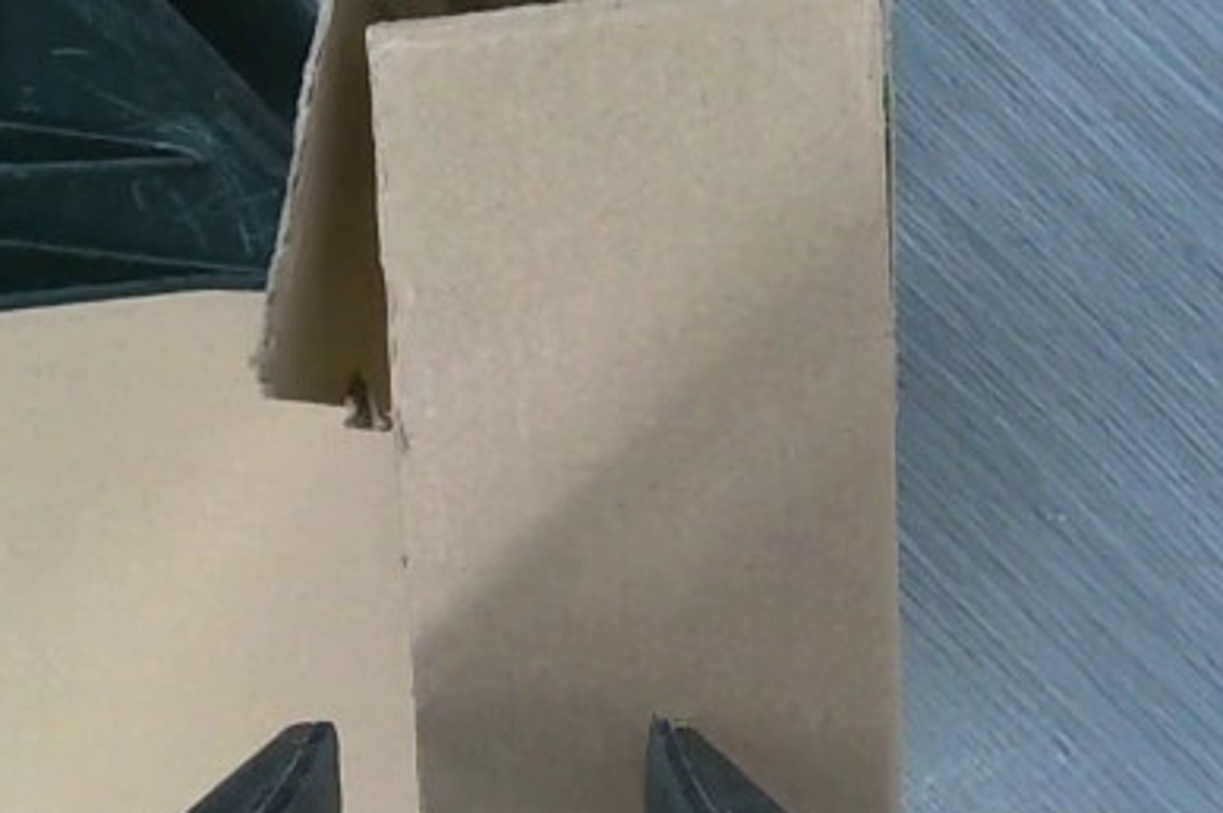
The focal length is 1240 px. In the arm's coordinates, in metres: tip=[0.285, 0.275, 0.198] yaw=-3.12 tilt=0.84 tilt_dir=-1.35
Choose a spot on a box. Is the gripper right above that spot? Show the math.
Box: at (550, 486)
Where the gripper would land: (486, 739)
Offset right in the image ≈ 0.008 m
Offset up in the image ≈ 0.031 m
Image right, in the arm's axes = (cos(yaw), sin(yaw)) = (cos(-3.12), sin(-3.12)) = (-1.000, -0.022)
Image up, in the arm's axes = (-sin(yaw), cos(yaw)) = (0.022, -1.000)
Move = offset right * image right + offset up * image up = 0.008 * (-1.000, -0.022) + 0.031 * (0.022, -1.000) = (-0.007, -0.031) m
Target = tip + move = (0.285, 0.275) + (-0.007, -0.031) = (0.278, 0.244) m
Distance to move = sqrt((-0.007)^2 + (-0.031)^2) = 0.032 m
Lined up (within 0.02 m)? 0.032 >= 0.02, so no
